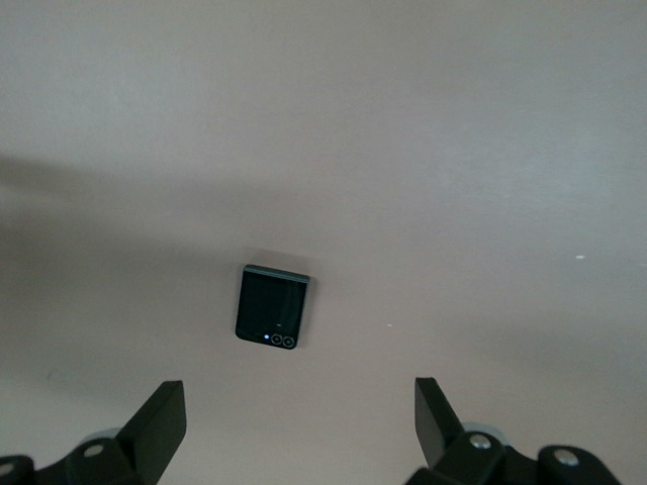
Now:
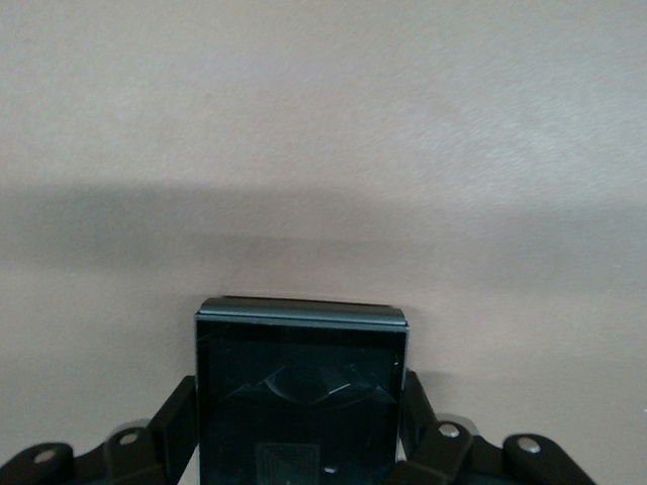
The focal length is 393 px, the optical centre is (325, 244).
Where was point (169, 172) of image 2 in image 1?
[237, 219]
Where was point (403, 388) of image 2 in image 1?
[304, 300]
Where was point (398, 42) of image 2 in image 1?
[316, 190]
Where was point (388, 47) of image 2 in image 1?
[313, 191]
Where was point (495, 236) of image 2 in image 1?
[342, 256]
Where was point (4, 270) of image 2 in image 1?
[176, 243]
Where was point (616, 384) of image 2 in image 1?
[379, 312]
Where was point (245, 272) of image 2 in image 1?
[258, 256]
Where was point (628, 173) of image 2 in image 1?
[386, 241]
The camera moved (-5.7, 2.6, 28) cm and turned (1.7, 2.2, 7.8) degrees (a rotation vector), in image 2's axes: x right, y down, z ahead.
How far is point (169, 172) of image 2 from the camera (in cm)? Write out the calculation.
Same point in image 1: (237, 219)
Lens distortion: small
Corrected for the turn = (237, 219) rotated by (-1.7, -2.2, -7.8) degrees = (219, 244)
Parallax in y = 244 - 172 = 72 px
Pixels from centre = 244 - 244 = 0 px
Depth = (focal length · move down - pixels from centre · move ahead) / parallax = (393 · 2.6 - 0 · 28) / 72 = (1021.8 - 0) / 72 = 1021.8 / 72 = 14.2 cm
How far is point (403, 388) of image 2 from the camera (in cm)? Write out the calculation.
Same point in image 1: (304, 300)
Lens distortion: small
Corrected for the turn = (304, 300) rotated by (-1.7, -2.2, -7.8) degrees = (297, 315)
Parallax in x = 297 - 403 = -106 px
Pixels from centre = 297 - 325 = -28 px
Depth = (focal length · move right - pixels from centre · move ahead) / parallax = (393 · (-5.7) - (-28) · 28) / (-106) = (-2240.1 - (-784)) / (-106) = -1456.1 / (-106) = 13.7 cm
